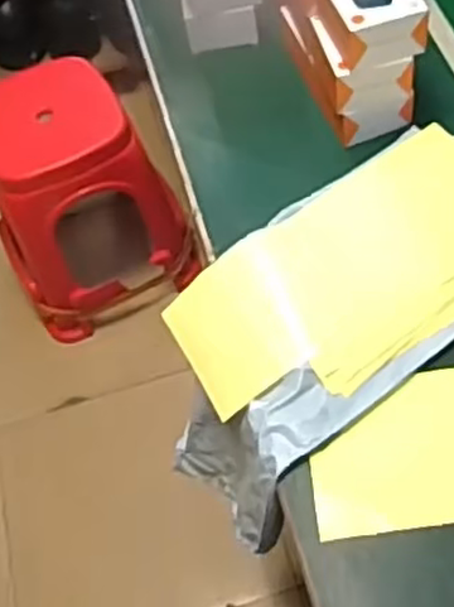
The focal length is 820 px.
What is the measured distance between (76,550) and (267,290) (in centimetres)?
78.7

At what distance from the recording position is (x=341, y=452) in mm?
820

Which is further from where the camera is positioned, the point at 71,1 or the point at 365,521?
the point at 71,1

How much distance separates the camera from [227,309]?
0.933 metres

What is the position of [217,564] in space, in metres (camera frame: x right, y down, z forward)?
(-0.014, 0.458, 1.450)

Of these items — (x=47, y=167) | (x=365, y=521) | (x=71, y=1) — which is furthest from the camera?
(x=71, y=1)

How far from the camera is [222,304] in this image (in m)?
0.936

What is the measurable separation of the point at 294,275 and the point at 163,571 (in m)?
0.749

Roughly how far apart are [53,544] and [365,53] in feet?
3.413

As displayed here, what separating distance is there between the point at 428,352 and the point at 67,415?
955 mm

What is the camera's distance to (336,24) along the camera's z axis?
908 millimetres

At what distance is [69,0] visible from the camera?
186.1 centimetres

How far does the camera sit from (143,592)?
1.447 metres

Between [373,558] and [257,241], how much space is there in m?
0.375

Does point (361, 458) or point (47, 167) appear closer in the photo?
point (361, 458)

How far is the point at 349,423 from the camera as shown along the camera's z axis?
830 mm

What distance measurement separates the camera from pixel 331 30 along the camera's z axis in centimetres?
92.4

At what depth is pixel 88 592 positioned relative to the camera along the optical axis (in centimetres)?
145.9

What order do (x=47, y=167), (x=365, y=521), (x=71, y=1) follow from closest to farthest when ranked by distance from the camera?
1. (x=365, y=521)
2. (x=47, y=167)
3. (x=71, y=1)

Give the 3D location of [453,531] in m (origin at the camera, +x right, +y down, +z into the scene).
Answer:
(0.218, 0.220, 0.772)

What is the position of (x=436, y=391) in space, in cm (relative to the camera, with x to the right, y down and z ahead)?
(21.9, 9.2, 83.4)

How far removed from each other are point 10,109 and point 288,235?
77.0 centimetres
